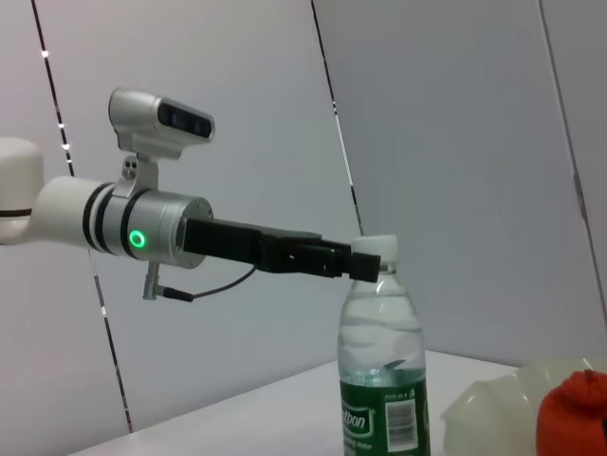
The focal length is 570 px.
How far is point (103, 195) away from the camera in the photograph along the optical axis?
0.456 meters

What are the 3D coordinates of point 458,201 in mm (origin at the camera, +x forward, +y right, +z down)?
(727, 188, -35)

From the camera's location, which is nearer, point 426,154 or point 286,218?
point 426,154

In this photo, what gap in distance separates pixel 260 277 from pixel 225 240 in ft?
1.478

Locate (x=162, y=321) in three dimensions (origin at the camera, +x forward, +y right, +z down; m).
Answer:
(0.820, -0.209, 0.131)

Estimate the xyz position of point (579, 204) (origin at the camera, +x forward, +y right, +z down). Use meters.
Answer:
(0.577, 0.268, -0.024)

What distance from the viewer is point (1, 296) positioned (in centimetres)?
74.2

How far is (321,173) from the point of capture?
91.9 centimetres

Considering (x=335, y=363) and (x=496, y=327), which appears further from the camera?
(x=335, y=363)

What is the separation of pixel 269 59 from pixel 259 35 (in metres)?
0.038

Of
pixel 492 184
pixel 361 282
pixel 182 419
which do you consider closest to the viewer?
pixel 361 282

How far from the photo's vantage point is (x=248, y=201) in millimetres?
871

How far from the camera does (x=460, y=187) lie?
28.26 inches

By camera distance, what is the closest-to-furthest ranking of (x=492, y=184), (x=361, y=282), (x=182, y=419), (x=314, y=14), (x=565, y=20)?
(x=361, y=282) → (x=565, y=20) → (x=492, y=184) → (x=182, y=419) → (x=314, y=14)

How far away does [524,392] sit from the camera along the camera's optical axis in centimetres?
48.7

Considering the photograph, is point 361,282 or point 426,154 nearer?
point 361,282

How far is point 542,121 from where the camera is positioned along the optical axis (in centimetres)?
59.2

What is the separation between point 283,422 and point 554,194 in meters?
0.398

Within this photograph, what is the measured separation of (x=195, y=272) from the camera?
840 millimetres

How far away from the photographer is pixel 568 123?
22.30 inches

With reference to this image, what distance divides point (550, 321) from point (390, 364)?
32.5 centimetres

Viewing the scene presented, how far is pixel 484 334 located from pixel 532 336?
0.263 feet

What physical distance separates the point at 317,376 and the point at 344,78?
1.487 ft
